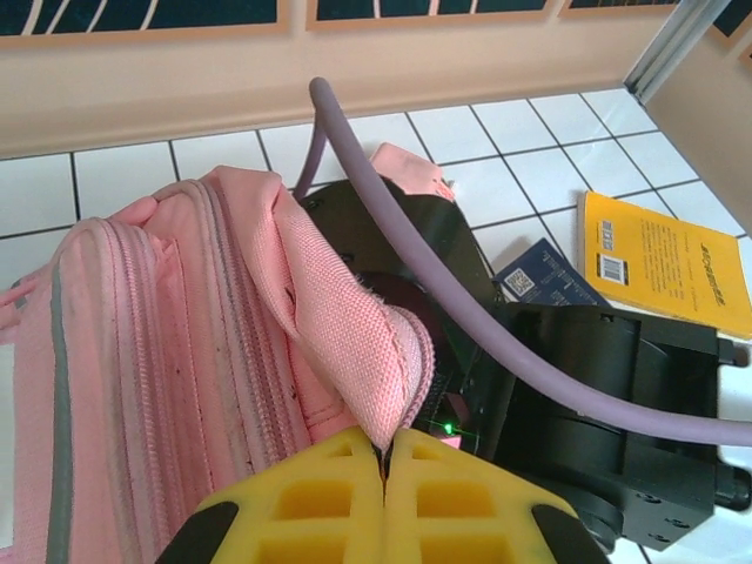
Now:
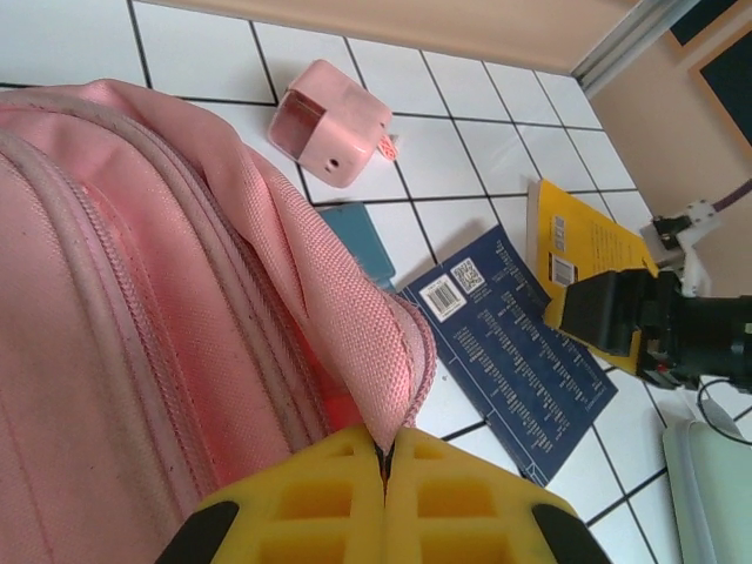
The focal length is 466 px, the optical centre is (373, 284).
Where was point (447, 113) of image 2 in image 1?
[496, 152]
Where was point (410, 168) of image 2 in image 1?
[467, 204]
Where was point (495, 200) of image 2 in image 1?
[545, 216]
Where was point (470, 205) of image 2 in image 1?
[520, 224]
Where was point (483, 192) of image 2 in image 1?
[533, 211]
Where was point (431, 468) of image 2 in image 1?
on the gripper
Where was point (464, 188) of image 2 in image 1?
[515, 212]
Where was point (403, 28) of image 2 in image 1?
[453, 92]
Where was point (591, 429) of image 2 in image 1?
hidden
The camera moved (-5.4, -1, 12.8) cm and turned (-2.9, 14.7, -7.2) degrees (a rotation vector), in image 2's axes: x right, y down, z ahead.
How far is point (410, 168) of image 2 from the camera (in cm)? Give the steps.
Match in image 1: (467, 204)
Lens distortion: small
Corrected for the turn = (467, 204) rotated by (2.9, -14.7, 7.2) degrees = (357, 186)
Parallax in x = 357 - 410 = -53 px
Pixels from centre = 357 - 373 = -16 px
Depth = (focal length * move right - pixels from centre * move ahead) / parallax = (466 * (-5.4) - (-16) * 12.8) / (-53) = (-2516.4 - (-204.8)) / (-53) = -2311.6 / (-53) = 43.6 cm
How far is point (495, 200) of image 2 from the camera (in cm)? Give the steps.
Match in image 1: (545, 216)
Lens distortion: small
Corrected for the turn = (545, 216) rotated by (2.9, -14.7, 7.2) degrees = (427, 210)
Parallax in x = 427 - 495 = -68 px
Pixels from centre = 427 - 373 = 54 px
Depth = (focal length * move right - pixels from centre * move ahead) / parallax = (466 * (-5.4) - 54 * 12.8) / (-68) = (-2516.4 - 691.2) / (-68) = -3207.6 / (-68) = 47.2 cm
